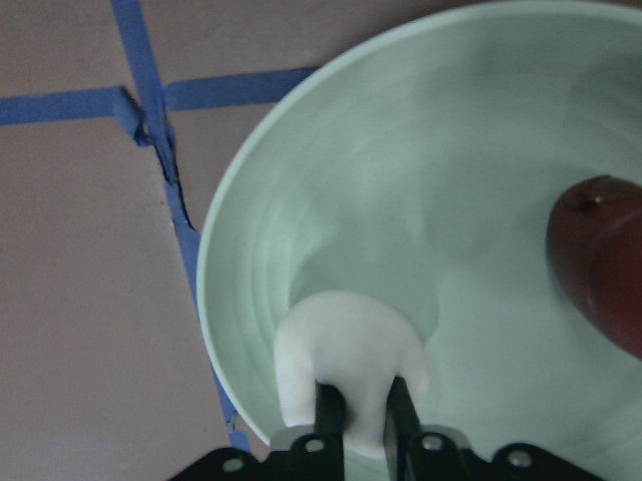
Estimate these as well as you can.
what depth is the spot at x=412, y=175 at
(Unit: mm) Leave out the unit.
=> 154
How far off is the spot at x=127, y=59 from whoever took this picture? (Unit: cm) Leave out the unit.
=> 15.6
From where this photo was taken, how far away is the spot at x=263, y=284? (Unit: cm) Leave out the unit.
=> 17.5
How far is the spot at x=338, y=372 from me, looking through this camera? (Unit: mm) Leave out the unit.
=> 145
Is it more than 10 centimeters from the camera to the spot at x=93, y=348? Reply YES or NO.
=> YES
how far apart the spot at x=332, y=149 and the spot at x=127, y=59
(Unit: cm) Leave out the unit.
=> 7.6
